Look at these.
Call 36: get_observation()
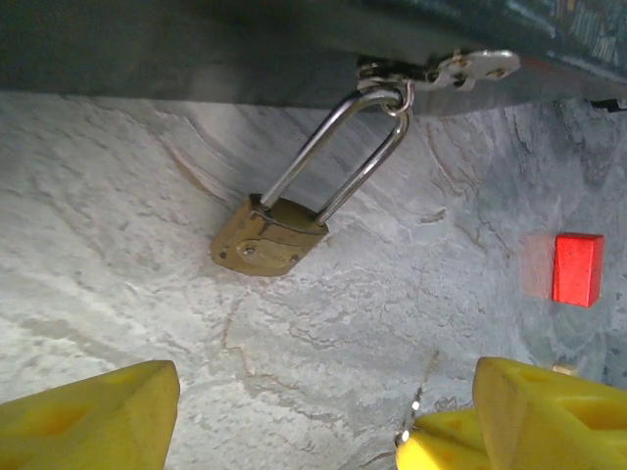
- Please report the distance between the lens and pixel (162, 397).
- 86 mm, roughly.
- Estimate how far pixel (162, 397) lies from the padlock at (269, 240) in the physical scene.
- About 51 mm apart.
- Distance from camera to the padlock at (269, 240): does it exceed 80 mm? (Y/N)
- Y
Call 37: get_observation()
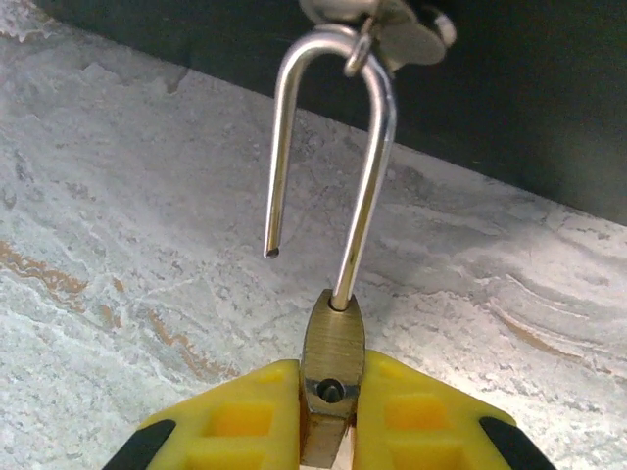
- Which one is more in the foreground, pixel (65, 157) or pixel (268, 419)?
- It's pixel (268, 419).
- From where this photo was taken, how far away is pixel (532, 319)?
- Approximately 105 mm.
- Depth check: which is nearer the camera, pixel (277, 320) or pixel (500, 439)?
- Pixel (500, 439) is nearer the lens.
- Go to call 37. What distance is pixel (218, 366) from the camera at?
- It's about 112 mm away.
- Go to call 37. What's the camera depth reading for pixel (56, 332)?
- 118 mm, roughly.
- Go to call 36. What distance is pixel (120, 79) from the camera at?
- 87 mm or so.
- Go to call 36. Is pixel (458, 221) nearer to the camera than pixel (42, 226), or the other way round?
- Pixel (42, 226) is the nearer one.
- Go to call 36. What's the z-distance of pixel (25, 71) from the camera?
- Pixel (25, 71) sits about 77 mm away.
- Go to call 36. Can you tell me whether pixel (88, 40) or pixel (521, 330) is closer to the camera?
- Pretty sure it's pixel (88, 40).
